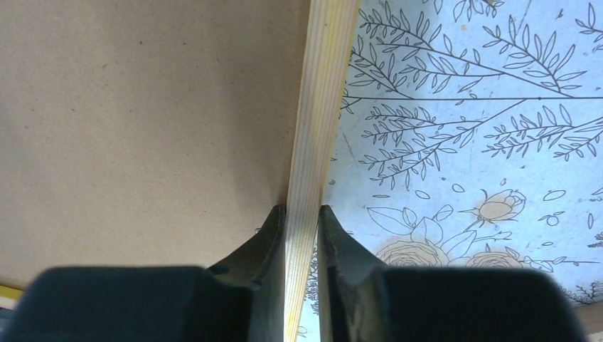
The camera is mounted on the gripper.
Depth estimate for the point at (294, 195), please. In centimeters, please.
~14.4 cm

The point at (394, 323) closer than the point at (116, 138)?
Yes

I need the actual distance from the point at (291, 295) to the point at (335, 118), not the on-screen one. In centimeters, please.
~10.5 cm

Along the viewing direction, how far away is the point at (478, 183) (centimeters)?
~13.6 cm

